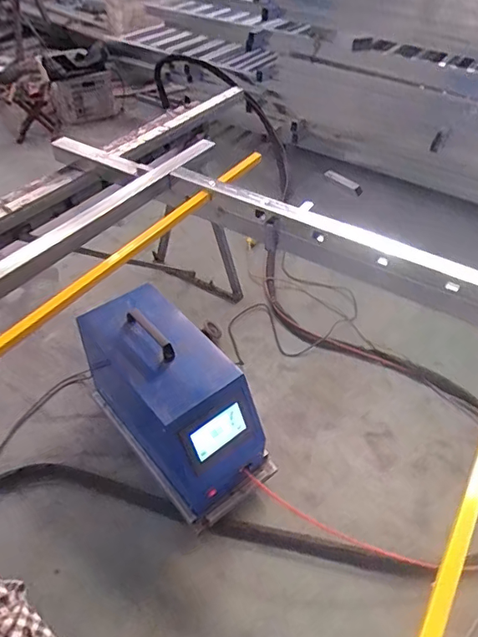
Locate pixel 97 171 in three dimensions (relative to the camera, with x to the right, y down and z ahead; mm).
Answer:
(-377, -390, 1295)

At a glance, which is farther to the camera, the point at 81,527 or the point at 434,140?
the point at 434,140

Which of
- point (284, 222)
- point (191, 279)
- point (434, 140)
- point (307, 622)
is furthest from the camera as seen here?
point (434, 140)

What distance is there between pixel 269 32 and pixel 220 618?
263.0 cm

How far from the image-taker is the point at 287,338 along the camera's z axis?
6.152 ft

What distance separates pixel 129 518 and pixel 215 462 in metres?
0.329

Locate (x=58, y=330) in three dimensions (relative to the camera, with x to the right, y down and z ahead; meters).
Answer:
(-0.670, 0.045, 1.802)

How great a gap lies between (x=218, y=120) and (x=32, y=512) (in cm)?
206.0

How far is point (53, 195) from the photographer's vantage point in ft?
3.995

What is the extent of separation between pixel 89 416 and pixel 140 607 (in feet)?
1.969

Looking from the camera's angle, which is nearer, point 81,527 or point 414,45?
point 81,527

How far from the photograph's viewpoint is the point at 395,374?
1.787 metres

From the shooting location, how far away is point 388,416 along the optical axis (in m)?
1.657

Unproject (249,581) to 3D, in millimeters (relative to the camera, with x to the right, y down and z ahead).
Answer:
(28, 694, 1286)

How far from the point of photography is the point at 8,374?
1744 millimetres

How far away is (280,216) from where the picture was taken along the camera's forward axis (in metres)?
1.043

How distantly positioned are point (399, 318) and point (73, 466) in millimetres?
1335

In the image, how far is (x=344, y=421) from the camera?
164.8 centimetres

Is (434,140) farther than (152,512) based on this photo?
Yes

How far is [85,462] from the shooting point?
148.8 centimetres

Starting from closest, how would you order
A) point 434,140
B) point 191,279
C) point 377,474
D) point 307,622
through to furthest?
point 307,622
point 377,474
point 191,279
point 434,140

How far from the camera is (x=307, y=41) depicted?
96.56 inches

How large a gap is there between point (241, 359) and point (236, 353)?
0.097 ft
